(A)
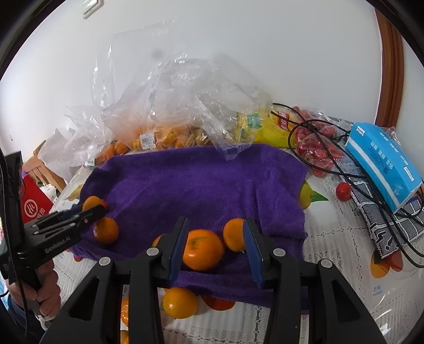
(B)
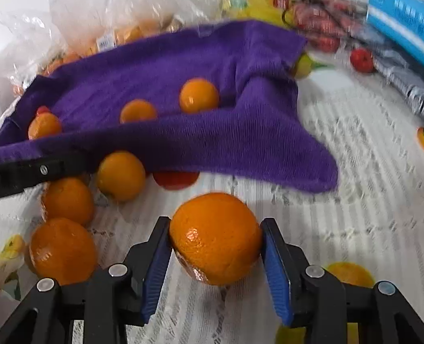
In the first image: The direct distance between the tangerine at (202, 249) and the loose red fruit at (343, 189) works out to 8.1 inches.
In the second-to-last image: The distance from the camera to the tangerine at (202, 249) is 5.5 inches.
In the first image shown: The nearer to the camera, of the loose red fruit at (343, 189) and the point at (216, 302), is the point at (216, 302).
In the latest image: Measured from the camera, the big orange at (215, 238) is 3.9 inches away.
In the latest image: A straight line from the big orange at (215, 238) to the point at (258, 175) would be 2.5 inches long.
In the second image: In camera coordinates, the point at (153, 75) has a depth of 11.2 inches.
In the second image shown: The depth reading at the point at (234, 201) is 4.5 inches.
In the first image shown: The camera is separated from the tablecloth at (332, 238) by 6.0 inches.
